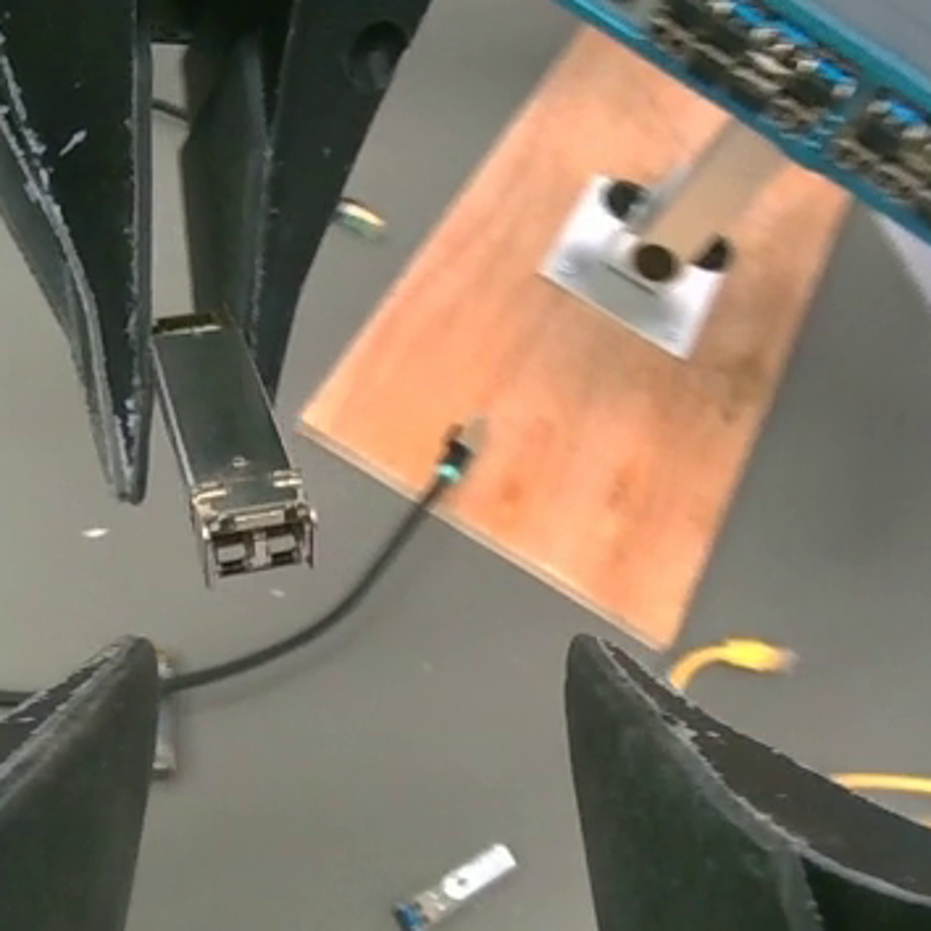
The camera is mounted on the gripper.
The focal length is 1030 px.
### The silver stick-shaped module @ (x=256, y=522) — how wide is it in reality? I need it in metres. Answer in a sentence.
A gripper closing on the silver stick-shaped module @ (x=256, y=522) needs an opening of about 0.013 m.

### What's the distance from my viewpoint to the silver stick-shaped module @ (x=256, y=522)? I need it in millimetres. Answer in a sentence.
The distance between the lens and the silver stick-shaped module @ (x=256, y=522) is 122 mm.

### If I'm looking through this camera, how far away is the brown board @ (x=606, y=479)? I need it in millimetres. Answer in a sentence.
The camera is separated from the brown board @ (x=606, y=479) by 558 mm.

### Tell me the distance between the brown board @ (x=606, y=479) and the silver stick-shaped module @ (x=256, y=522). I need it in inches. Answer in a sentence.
The vector from the brown board @ (x=606, y=479) to the silver stick-shaped module @ (x=256, y=522) has a length of 18.0 in.

